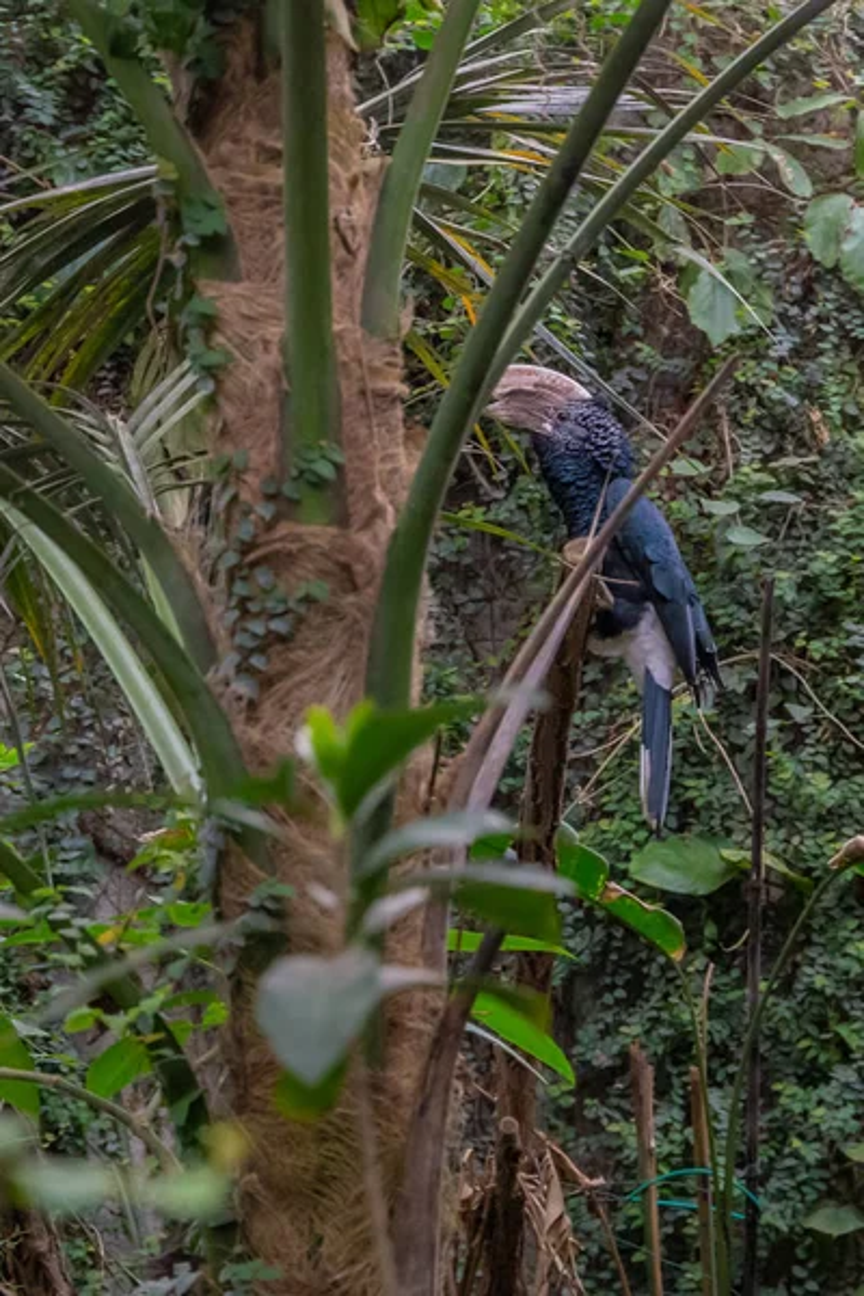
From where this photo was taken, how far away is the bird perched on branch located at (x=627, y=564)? 134.0 in.
